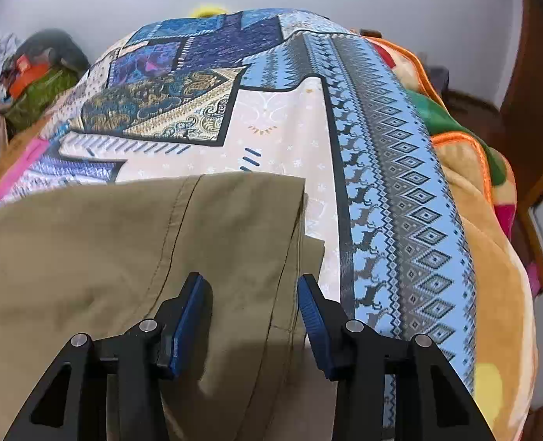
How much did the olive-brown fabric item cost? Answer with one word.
Unknown
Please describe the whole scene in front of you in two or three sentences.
My two dark gripper fingers reach toward a piece of olive-brown fabric with visible seams, lying on a colourful patterned cloth. The cloth has light blue and dark bands, patchwork-like motifs and an orange edge on the right. The background is blurred, with a pale grey surface and some dark shapes.
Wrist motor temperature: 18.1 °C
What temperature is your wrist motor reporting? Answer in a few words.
18.1 °C
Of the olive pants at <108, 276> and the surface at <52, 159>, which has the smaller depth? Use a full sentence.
Weighing the olive pants at <108, 276> against the surface at <52, 159> for camera distance, the nearer is the olive pants at <108, 276>.
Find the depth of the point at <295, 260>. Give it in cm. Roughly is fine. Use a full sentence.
The depth of the point at <295, 260> is 12 cm.
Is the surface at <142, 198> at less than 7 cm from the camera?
No
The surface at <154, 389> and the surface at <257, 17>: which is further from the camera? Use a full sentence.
Seen from the camera, of the surface at <154, 389> and the surface at <257, 17> the further one is the surface at <257, 17>.
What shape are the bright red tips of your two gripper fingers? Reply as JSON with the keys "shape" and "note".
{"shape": "narrow, tapering to rounded ends", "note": "the fingertips are blue, not red"}
